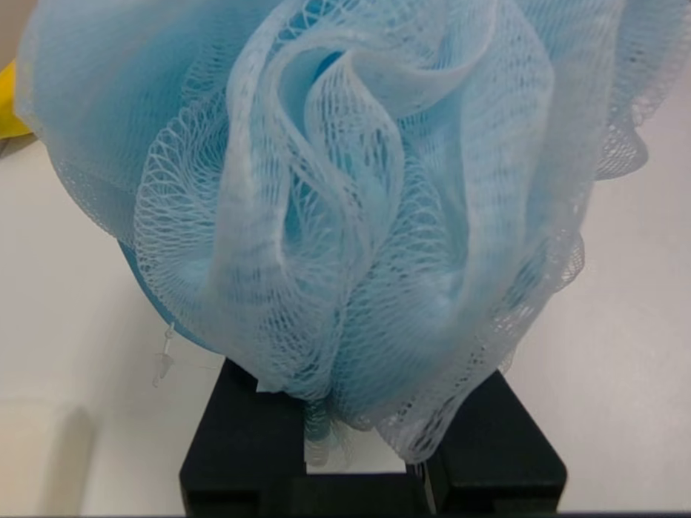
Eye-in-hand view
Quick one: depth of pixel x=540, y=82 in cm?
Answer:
7.1cm
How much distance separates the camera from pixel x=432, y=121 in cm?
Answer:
7.5cm
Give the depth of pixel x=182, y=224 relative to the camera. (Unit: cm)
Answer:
7.7cm
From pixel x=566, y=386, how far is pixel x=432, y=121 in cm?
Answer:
14.9cm
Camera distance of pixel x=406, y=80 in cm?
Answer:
7.1cm
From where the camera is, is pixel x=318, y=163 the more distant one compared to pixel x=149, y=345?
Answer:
nope
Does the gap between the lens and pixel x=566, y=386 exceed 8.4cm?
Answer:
yep
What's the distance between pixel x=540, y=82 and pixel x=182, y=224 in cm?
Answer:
5.8cm
